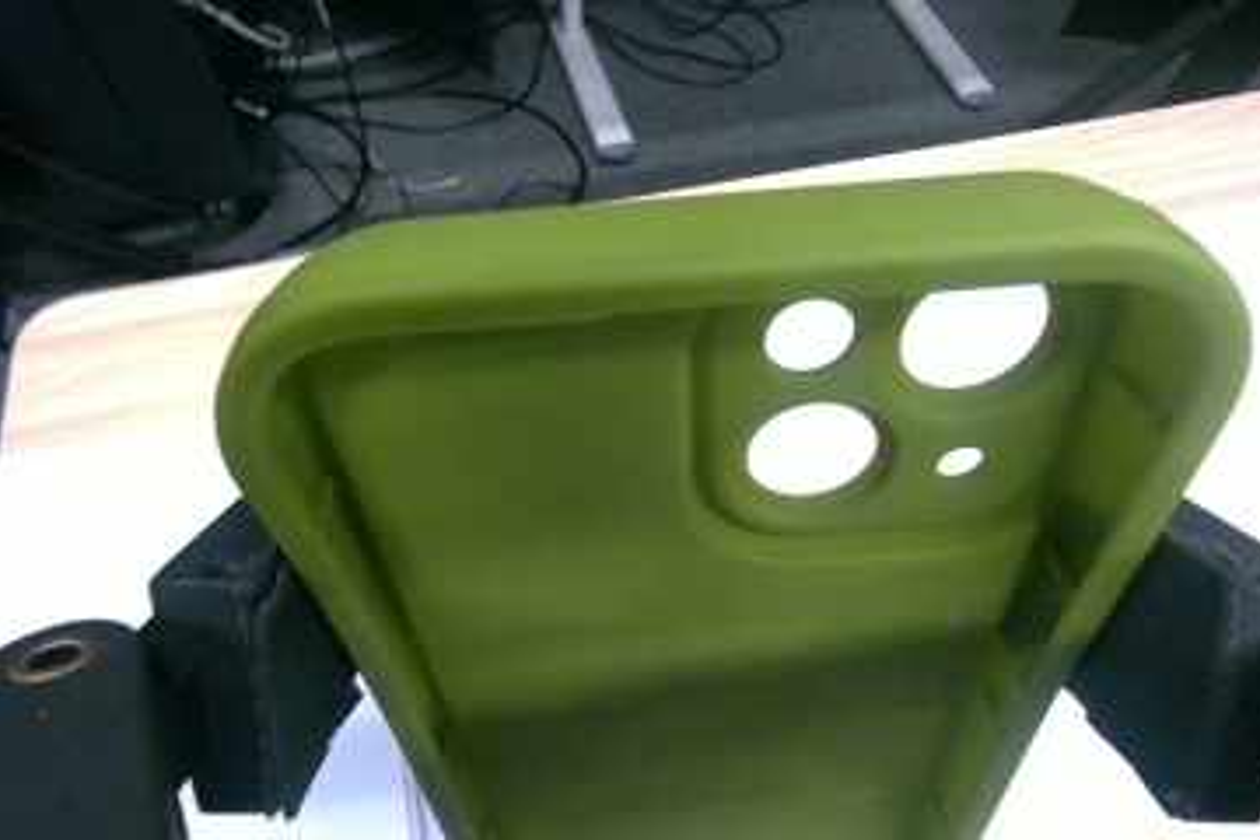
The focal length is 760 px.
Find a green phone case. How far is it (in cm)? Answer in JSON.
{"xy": [656, 579], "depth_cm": 7.9}
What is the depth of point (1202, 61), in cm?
125.7
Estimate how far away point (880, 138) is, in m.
1.441
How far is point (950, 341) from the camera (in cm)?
33.3
